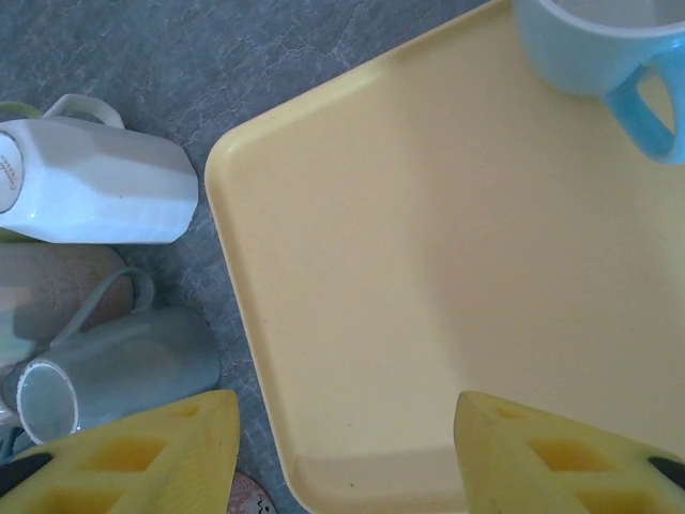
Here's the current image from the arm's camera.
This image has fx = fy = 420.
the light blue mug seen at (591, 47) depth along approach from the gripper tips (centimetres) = 9.3
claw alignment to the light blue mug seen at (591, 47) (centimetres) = right by 8.5, up by 7.4
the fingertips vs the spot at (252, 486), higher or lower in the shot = higher
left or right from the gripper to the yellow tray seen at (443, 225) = right
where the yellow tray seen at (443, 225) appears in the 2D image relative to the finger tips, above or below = above
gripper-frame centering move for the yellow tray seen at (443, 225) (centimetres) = right by 5.7, down by 2.1
